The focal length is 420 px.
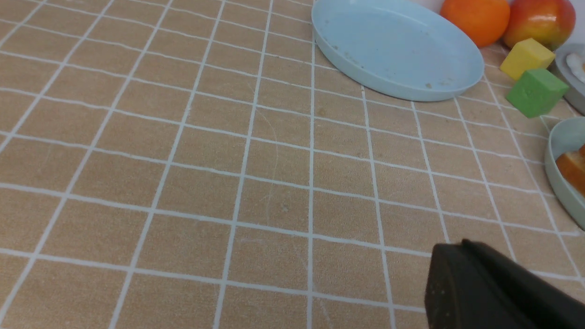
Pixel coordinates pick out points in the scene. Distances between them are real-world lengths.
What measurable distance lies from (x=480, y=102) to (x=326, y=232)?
252 mm

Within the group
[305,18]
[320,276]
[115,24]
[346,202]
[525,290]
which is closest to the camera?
[525,290]

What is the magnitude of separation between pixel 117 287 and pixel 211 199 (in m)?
0.075

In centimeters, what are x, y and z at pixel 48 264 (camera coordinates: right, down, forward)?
(-12.3, 5.0, 21.4)

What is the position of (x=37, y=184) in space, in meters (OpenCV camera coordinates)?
(-0.146, 0.012, 0.245)

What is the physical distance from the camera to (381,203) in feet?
0.972

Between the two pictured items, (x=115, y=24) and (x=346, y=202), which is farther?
(x=115, y=24)

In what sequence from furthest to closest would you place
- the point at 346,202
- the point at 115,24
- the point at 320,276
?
1. the point at 115,24
2. the point at 346,202
3. the point at 320,276

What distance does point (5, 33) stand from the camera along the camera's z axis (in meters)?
0.333

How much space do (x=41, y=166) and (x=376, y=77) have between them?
0.885 ft

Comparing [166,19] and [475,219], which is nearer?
[475,219]

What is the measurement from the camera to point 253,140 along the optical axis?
0.311 metres

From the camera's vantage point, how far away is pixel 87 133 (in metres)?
0.280

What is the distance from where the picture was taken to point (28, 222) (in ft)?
0.746

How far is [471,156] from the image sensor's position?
0.358 m

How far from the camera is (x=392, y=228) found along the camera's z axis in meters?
0.283

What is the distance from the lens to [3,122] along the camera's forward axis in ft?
0.889

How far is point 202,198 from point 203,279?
0.056 meters

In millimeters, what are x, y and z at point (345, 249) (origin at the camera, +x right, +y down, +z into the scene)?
(33, 53, 262)

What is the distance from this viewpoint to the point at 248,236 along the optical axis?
9.91 inches

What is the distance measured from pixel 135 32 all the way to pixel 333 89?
181 mm

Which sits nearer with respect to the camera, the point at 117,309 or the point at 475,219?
the point at 117,309

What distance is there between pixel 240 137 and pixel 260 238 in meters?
0.089
